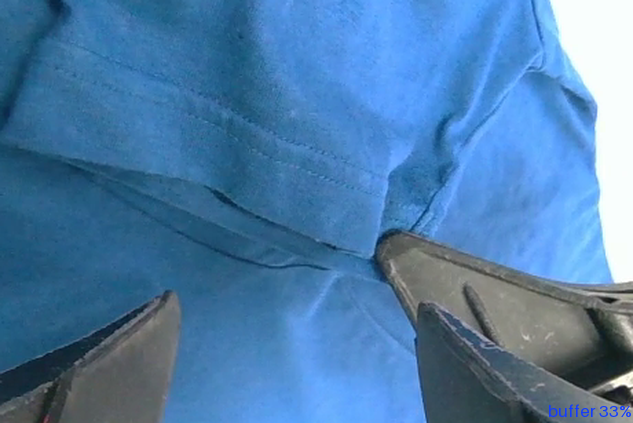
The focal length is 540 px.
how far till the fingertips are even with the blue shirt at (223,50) approx. 49 mm
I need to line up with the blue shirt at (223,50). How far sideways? left: 20 mm
